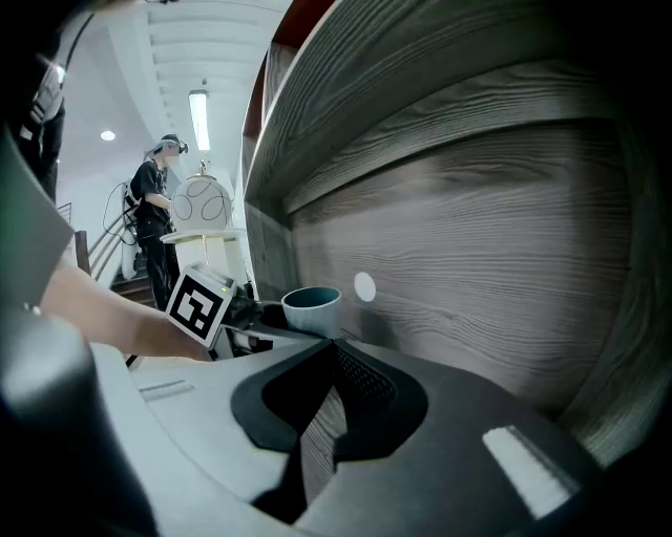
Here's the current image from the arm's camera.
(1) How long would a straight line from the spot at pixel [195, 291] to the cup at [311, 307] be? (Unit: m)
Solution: 0.129 m
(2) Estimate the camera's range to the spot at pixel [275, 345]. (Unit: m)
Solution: 0.152 m
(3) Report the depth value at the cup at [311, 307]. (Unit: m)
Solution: 0.176 m
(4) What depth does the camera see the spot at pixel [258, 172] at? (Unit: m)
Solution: 0.244 m
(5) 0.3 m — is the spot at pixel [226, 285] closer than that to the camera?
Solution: yes
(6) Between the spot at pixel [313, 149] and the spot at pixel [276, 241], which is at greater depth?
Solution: the spot at pixel [276, 241]
